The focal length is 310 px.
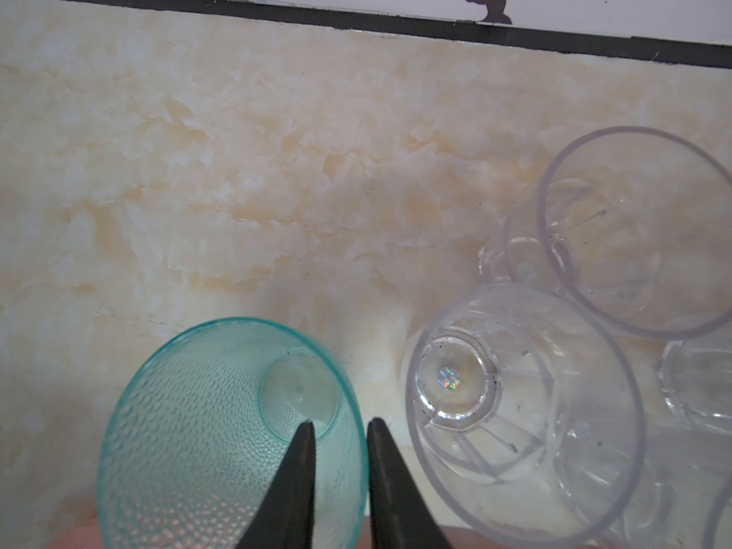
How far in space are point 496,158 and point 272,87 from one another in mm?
183

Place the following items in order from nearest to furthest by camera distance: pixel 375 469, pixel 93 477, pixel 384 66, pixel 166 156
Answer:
pixel 375 469, pixel 93 477, pixel 166 156, pixel 384 66

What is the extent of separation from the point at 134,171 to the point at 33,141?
95 millimetres

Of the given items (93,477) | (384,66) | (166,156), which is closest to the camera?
(93,477)

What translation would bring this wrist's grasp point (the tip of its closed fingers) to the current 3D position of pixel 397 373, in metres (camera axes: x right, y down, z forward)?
(0.029, 0.013, 0.108)

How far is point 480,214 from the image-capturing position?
0.742 feet

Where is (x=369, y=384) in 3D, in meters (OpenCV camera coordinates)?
(0.001, 0.066, 0.202)

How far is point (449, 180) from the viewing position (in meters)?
0.23

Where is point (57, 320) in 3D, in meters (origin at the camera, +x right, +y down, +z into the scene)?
(-0.218, 0.031, 0.200)

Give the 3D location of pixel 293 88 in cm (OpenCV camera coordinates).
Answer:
(-5.9, -14.1, 23.9)

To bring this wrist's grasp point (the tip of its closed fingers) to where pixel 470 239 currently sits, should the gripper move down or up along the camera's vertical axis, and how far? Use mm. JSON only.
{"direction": "up", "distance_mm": 70}

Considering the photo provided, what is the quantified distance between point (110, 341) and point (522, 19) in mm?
409

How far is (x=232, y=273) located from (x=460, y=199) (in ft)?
0.56

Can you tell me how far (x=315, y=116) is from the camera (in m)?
0.24

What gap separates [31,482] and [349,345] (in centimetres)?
21.7

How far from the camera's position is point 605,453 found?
123 mm

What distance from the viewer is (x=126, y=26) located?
24.5cm

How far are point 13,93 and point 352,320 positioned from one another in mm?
338

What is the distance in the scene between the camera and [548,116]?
242mm

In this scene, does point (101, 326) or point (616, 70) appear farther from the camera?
point (616, 70)

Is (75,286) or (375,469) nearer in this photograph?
(375,469)

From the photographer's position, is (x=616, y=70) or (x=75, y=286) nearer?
(x=75, y=286)

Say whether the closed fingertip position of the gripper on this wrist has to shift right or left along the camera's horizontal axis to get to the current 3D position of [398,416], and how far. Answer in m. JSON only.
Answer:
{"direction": "right", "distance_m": 0.028}

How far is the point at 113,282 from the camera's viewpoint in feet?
0.68

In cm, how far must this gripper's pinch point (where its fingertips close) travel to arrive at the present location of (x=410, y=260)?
14.0

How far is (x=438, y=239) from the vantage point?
222 millimetres

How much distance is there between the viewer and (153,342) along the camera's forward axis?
0.659ft
